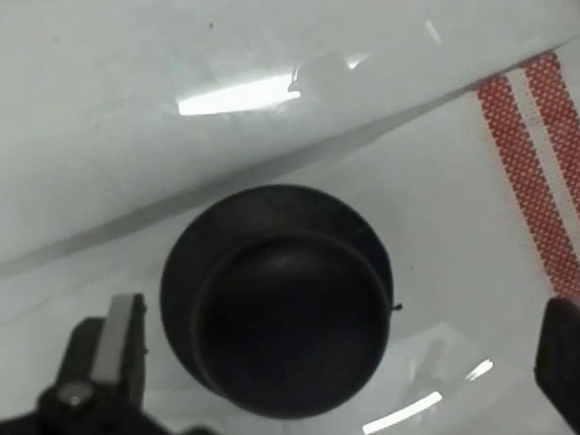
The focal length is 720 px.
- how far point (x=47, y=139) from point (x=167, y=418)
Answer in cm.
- approx 9.6 centimetres
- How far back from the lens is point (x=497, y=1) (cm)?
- Estimated at 22.0 centimetres.
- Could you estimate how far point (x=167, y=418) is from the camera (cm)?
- Roughly 22.9 centimetres from the viewpoint.
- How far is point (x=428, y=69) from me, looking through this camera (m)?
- That's 0.220 metres.
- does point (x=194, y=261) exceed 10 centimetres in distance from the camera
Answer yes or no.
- yes
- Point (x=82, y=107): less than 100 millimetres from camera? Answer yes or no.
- no
